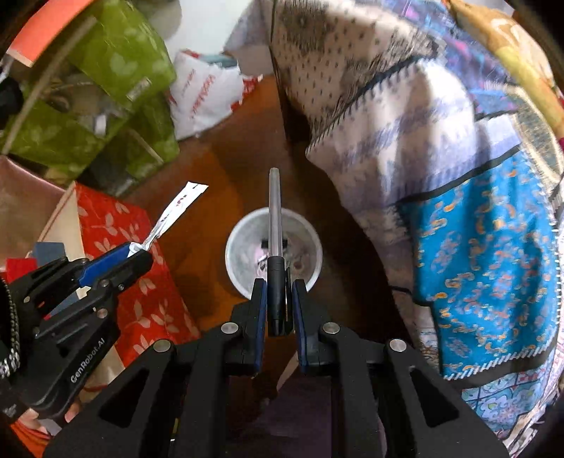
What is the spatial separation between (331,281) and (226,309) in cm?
30.7

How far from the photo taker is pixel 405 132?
0.496 ft

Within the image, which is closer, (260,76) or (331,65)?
(331,65)

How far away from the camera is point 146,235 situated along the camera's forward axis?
1.957ft

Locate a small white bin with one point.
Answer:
(236, 240)

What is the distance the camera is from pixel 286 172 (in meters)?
0.635

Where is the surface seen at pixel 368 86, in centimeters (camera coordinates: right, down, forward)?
(8.1, -12.9, 14.6)

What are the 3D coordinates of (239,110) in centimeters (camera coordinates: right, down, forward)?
(-13.1, -45.0, 69.6)

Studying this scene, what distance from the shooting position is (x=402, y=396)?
3.9 cm

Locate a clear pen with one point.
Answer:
[274, 215]

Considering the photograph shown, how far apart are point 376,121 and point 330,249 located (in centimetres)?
45.0

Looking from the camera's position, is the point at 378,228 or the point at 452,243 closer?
the point at 452,243

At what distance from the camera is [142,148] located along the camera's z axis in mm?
558

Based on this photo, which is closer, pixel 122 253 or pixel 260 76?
pixel 122 253

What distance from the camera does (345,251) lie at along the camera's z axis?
0.577m

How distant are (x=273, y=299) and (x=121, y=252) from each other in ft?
0.414

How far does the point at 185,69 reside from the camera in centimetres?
48.8

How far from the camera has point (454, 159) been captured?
0.131 metres

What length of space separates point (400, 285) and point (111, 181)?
2.897 ft
